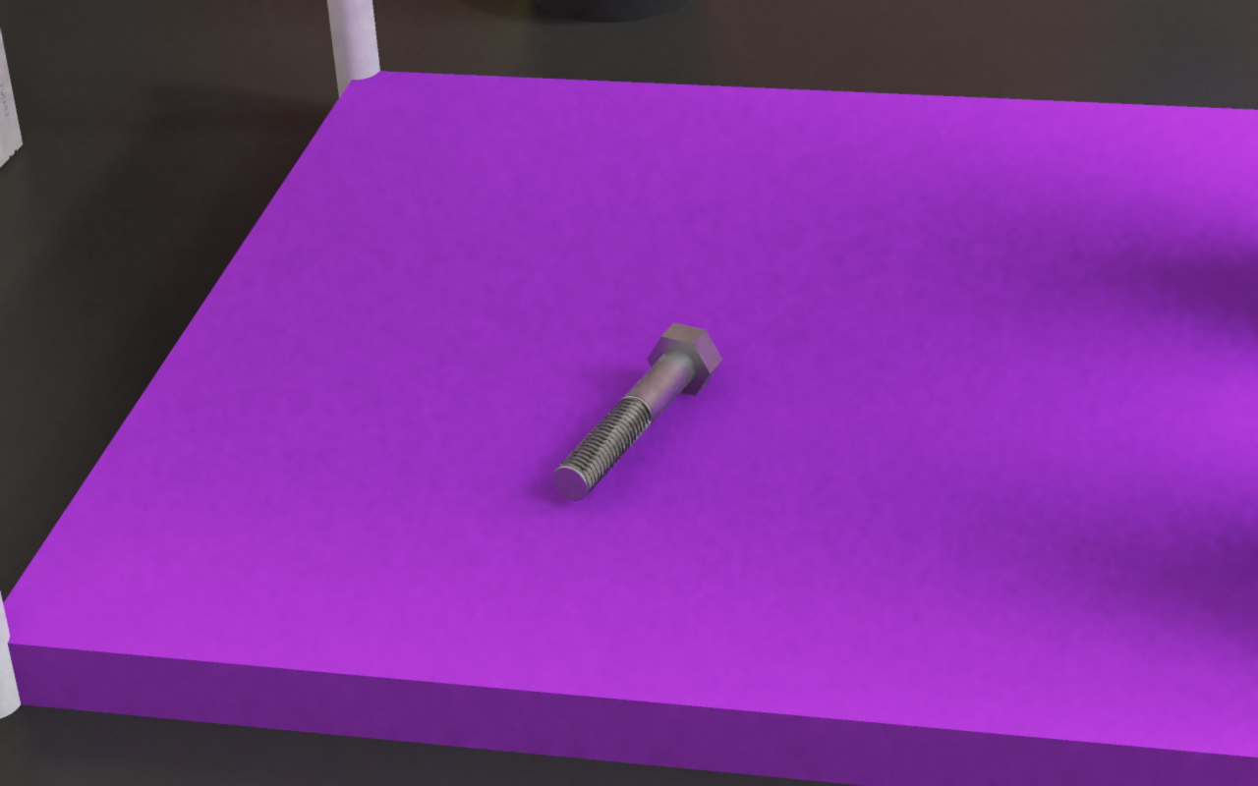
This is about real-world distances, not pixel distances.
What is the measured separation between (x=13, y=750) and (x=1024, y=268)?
9.39 inches

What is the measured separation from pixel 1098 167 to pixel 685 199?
9.6 centimetres

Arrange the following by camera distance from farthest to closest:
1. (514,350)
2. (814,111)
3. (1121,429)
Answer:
(814,111) → (514,350) → (1121,429)

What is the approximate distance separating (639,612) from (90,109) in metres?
0.288

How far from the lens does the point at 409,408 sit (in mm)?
557

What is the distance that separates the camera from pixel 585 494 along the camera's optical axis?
0.518 m

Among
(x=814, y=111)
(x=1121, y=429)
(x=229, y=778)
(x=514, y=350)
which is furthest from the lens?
(x=814, y=111)

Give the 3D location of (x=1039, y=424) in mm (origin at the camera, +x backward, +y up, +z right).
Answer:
(-539, -6, 81)

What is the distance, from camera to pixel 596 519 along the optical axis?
0.519 metres

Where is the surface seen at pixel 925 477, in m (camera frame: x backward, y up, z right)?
(-0.526, -0.016, 0.057)

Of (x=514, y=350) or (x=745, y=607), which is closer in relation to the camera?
(x=745, y=607)

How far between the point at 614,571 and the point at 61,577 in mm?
104

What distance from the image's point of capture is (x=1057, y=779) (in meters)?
0.462

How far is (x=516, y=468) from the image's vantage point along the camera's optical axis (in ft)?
1.758

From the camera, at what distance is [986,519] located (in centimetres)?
51.3

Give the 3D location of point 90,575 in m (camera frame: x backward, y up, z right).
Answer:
(-0.513, -0.034, -0.101)

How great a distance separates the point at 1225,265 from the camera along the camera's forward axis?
587 mm

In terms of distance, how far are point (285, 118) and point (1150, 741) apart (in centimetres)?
33.1

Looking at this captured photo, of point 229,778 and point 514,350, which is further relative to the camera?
point 514,350

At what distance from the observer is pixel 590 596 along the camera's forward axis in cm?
49.9

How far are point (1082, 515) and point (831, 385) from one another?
0.066m

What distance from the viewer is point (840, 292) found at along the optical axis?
0.587m
